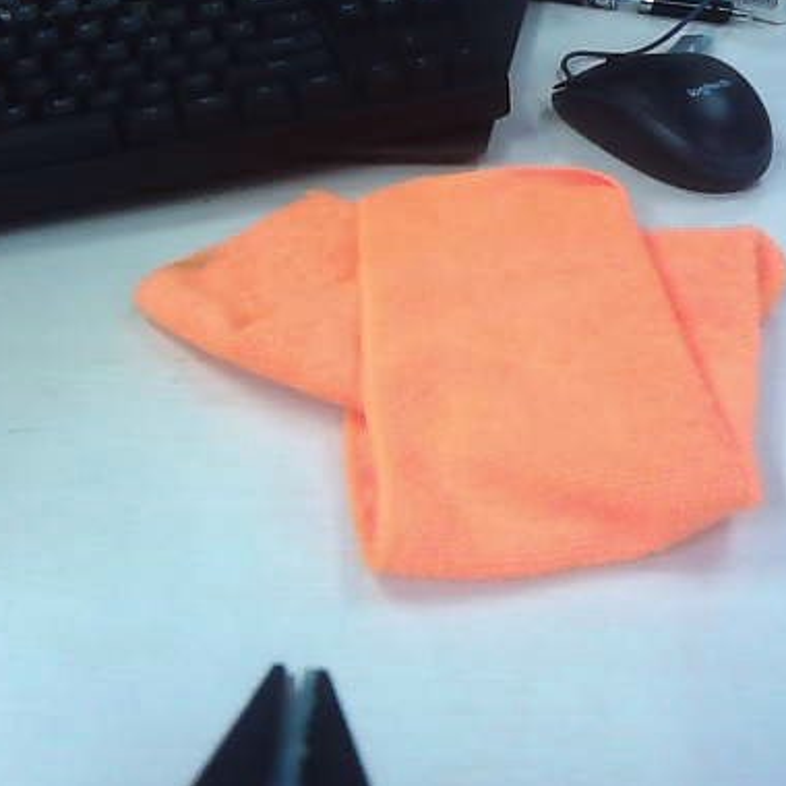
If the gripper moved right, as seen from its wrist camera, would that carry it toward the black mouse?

yes

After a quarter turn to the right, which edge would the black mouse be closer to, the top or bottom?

bottom

